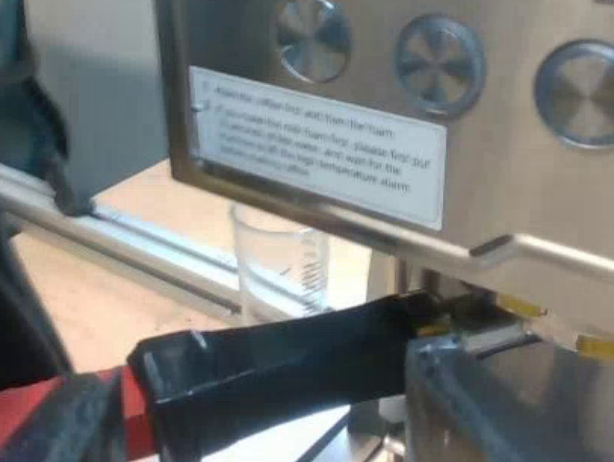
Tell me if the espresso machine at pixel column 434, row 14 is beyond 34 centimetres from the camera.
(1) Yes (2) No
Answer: (2)
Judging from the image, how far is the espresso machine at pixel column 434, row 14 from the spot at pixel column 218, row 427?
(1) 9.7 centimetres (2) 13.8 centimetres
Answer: (2)
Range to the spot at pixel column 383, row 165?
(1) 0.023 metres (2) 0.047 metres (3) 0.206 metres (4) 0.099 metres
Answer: (3)
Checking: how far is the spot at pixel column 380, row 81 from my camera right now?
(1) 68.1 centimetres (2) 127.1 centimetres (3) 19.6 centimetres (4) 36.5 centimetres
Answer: (3)
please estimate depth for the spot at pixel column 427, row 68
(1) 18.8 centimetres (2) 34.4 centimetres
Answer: (1)
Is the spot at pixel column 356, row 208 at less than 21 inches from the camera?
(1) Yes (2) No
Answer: (1)
